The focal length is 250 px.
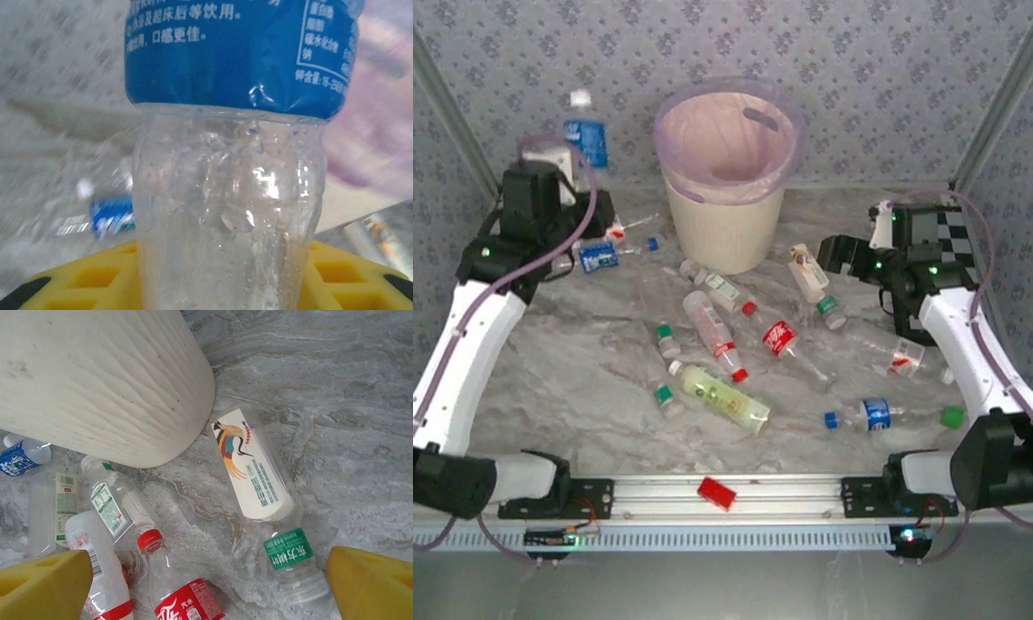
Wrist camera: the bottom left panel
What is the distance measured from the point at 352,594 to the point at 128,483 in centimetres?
32.1

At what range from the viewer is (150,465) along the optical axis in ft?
1.22

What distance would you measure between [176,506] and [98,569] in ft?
0.41

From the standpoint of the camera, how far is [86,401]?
8.42 inches

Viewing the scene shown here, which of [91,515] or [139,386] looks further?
[91,515]

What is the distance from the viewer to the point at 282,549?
22.9 cm

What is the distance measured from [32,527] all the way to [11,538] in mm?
167

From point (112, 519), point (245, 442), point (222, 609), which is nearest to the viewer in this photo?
point (245, 442)

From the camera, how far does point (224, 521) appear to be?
31.3 centimetres

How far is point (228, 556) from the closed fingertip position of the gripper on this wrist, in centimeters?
21.9

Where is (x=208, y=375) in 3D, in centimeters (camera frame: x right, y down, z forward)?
(0.1, -12.2, 34.2)

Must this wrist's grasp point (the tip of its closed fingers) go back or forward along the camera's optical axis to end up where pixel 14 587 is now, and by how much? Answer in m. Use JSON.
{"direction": "back", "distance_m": 0.023}

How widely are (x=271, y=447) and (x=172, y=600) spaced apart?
18.5 cm

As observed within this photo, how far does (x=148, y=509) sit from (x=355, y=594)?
0.966ft

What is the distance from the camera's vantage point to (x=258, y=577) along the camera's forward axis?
279 millimetres

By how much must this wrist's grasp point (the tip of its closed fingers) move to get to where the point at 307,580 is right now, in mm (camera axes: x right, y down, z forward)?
(87, 65, 126)

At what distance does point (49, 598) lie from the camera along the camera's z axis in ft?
0.23

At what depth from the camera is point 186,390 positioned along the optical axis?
0.30 m

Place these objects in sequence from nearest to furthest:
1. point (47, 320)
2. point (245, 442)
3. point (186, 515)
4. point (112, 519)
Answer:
1. point (47, 320)
2. point (245, 442)
3. point (112, 519)
4. point (186, 515)

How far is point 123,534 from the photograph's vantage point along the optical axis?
12.01 inches

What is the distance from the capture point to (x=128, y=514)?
1.019 feet

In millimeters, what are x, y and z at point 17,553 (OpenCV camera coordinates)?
(-359, 167, 471)

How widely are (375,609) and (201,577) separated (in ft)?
0.86

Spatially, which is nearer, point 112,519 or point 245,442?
point 245,442

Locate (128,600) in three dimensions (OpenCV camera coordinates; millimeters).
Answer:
(-101, 172, 319)

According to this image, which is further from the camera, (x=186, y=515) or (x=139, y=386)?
(x=186, y=515)

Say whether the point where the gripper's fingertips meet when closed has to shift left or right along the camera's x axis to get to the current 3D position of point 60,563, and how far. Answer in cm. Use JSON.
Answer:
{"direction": "left", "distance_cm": 4.7}
